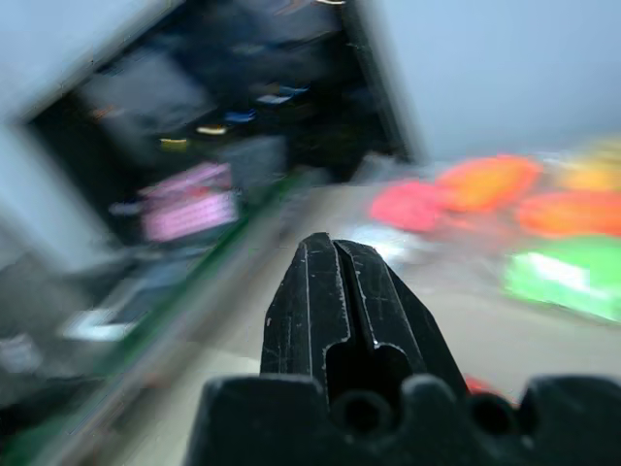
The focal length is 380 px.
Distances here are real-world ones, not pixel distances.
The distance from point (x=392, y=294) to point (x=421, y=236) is 15 inches.
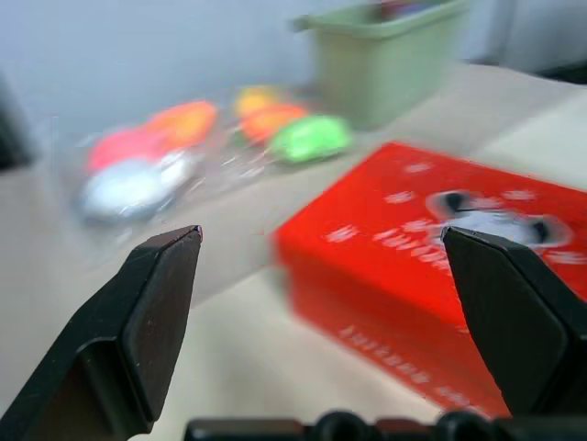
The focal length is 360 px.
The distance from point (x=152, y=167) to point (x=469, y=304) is 14 inches.
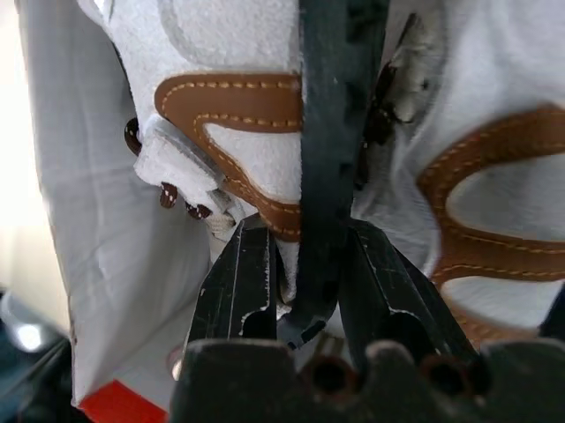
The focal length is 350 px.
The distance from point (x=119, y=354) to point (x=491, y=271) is 8 inches.
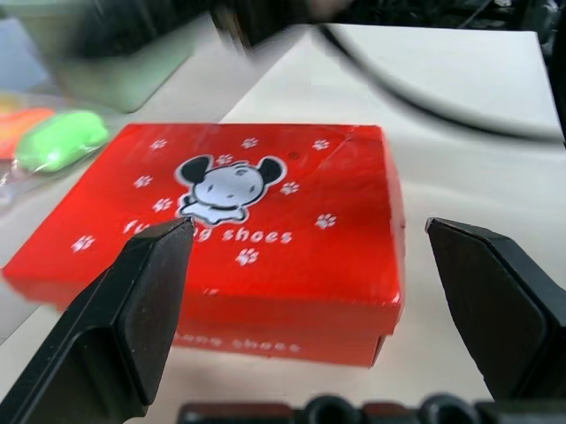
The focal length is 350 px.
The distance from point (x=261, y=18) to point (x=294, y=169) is 4 inches.
